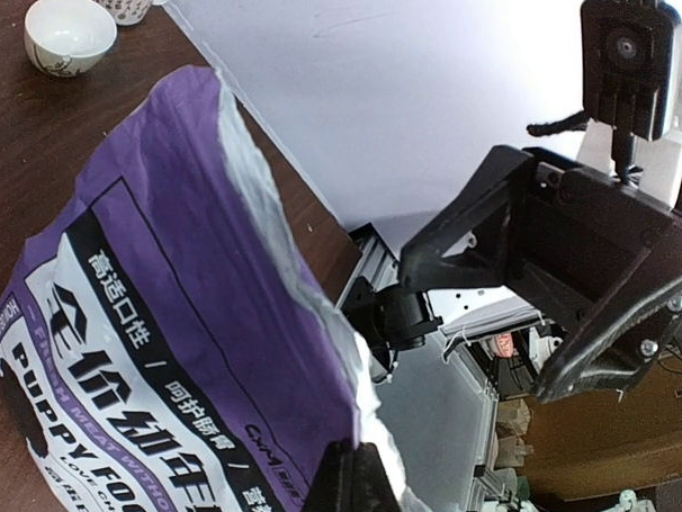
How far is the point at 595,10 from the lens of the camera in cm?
9.1

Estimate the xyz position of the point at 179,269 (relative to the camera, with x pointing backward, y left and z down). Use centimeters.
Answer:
(-11.6, 5.3, 0.4)

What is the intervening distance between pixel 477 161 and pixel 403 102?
15.5cm

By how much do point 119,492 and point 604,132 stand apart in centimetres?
31.8

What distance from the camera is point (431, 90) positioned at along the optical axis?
538 millimetres

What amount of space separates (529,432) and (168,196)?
305.2 centimetres

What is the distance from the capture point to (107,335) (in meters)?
0.140

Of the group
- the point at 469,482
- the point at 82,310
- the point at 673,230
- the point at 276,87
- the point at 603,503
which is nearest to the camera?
the point at 673,230

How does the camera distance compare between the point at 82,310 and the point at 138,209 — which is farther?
the point at 82,310

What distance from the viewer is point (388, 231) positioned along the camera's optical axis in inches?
28.44

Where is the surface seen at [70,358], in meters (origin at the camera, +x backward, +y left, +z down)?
(-0.149, 0.133, 0.049)

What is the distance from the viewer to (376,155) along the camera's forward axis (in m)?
0.635

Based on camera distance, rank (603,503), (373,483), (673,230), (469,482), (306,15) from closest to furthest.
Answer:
(373,483), (673,230), (306,15), (469,482), (603,503)

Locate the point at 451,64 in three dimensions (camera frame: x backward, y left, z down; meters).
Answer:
(-0.503, -0.165, -0.288)

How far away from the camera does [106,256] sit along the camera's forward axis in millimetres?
130

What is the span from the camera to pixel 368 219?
2.361ft

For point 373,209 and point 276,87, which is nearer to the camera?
point 276,87

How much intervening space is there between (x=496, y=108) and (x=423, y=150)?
0.462 ft

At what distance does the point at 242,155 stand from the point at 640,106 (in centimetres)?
13.1

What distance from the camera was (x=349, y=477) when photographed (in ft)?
0.239

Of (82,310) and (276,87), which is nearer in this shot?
(82,310)

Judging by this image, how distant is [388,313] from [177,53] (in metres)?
0.509

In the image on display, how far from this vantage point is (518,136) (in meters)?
0.536
